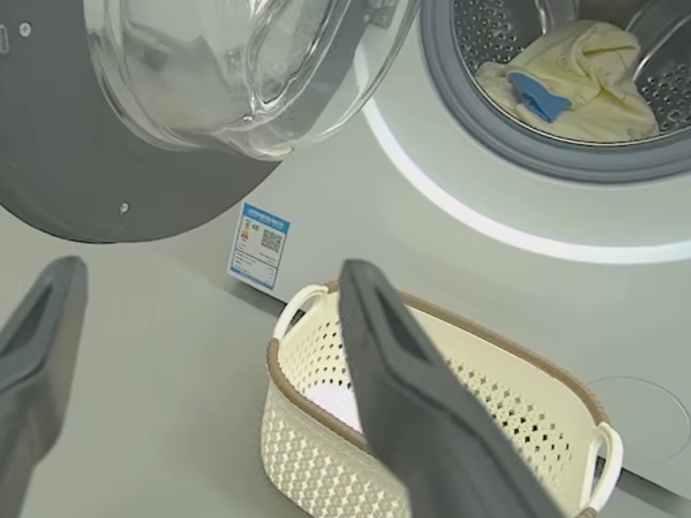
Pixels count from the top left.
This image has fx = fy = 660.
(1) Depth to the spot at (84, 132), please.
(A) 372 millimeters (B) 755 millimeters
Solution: (A)
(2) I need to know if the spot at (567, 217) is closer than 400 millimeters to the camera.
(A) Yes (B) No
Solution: (B)
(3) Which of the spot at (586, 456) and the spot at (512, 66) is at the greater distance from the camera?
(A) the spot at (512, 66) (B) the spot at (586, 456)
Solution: (A)
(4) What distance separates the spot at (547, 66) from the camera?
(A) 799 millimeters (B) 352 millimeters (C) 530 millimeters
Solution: (A)
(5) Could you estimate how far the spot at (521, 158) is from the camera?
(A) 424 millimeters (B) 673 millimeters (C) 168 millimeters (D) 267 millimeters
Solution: (B)
